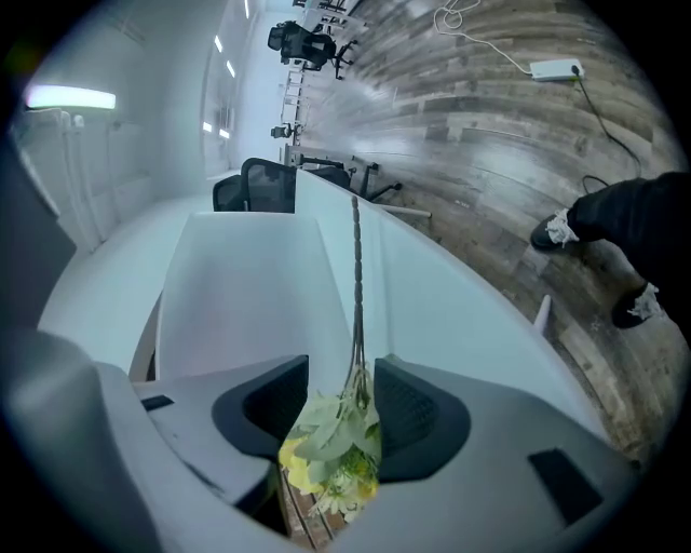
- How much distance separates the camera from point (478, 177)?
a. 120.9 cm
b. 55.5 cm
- b
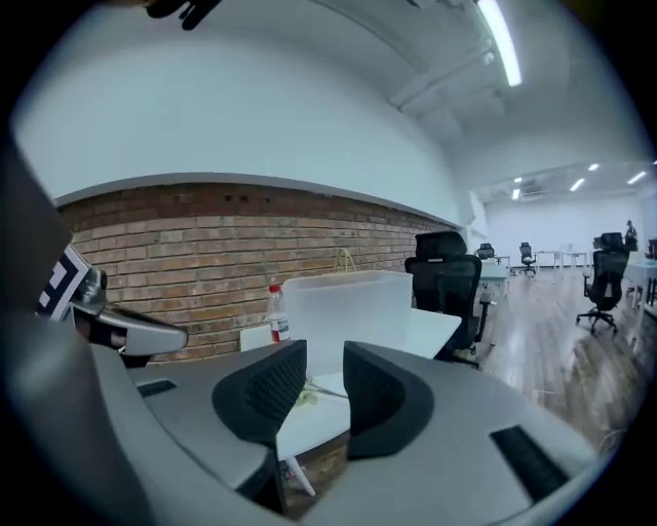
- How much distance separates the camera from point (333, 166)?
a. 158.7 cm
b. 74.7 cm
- b
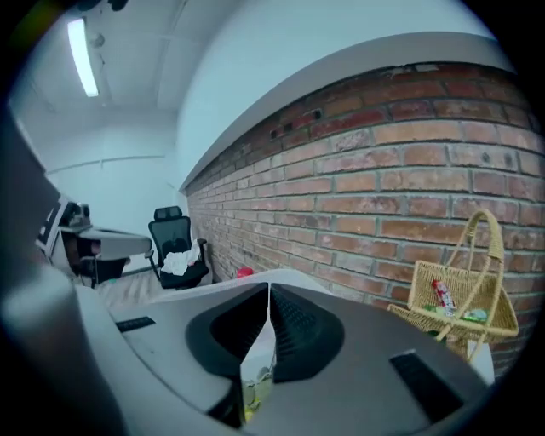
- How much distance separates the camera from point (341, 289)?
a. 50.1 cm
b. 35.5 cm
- b
